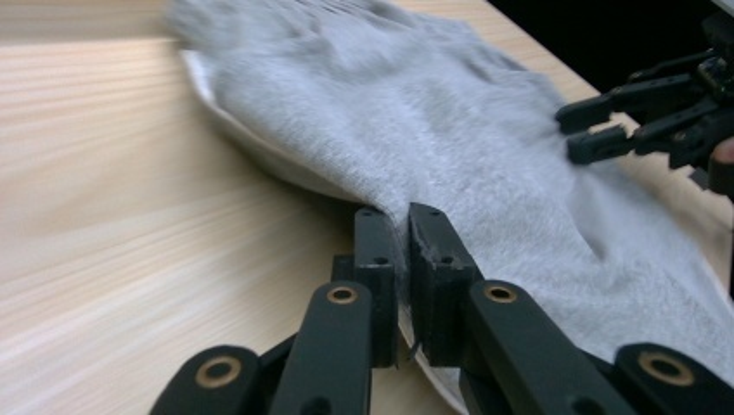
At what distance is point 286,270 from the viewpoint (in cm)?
14.8

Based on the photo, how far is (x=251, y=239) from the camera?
0.494 ft

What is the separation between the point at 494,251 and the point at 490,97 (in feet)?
0.510

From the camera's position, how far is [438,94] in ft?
0.828

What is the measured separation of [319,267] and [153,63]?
13.5 cm

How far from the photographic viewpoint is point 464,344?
0.254ft

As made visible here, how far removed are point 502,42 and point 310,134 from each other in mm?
356

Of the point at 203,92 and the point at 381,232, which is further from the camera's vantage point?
the point at 203,92

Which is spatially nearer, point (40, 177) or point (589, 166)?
point (40, 177)

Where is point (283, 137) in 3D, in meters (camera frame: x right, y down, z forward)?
(-0.033, -0.028, 0.151)

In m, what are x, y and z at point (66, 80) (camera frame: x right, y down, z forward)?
(-0.129, -0.055, 0.161)

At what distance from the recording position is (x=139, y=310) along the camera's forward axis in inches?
4.72

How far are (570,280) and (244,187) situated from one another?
0.562 feet

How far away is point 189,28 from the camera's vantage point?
0.207 m

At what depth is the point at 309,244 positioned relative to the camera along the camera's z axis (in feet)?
0.524

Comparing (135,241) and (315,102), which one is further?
(315,102)

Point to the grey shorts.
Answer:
(485, 173)

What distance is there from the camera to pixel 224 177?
16.3cm
